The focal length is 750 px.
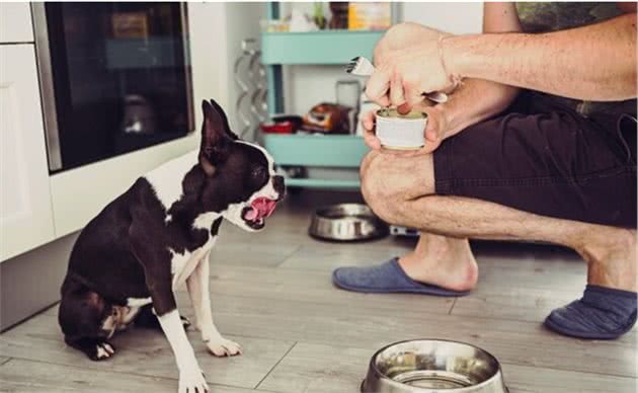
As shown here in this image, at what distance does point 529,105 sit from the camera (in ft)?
5.93

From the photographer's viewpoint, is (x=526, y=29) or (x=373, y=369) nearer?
(x=373, y=369)

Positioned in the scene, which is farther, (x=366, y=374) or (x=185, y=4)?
(x=185, y=4)

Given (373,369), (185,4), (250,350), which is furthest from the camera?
(185,4)

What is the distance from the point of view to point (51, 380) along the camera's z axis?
1429 mm

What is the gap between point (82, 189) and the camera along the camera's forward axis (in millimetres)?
1796

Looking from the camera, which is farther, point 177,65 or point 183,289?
point 177,65

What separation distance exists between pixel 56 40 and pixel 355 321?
0.95 m

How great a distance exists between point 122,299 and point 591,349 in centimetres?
94

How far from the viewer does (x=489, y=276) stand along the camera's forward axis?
1.96 metres

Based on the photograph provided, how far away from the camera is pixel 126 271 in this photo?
4.71ft

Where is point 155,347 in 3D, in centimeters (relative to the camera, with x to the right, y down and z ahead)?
(-34, 31, 156)

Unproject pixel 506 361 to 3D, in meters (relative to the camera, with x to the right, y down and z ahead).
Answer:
(0.37, 0.32, 1.47)

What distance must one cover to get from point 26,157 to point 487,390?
1.06 m

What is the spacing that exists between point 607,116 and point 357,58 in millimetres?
659

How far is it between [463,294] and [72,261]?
0.91m

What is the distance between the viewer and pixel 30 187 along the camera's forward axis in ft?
5.33

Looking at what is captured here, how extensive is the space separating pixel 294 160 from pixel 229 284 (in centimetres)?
65

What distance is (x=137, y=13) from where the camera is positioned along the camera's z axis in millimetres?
2219

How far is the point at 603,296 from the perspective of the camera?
1574 mm

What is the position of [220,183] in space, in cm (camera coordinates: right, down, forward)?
(-17, -2, 131)

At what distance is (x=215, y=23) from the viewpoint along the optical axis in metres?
2.37

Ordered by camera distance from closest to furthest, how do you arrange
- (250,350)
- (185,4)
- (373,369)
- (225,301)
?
(373,369), (250,350), (225,301), (185,4)
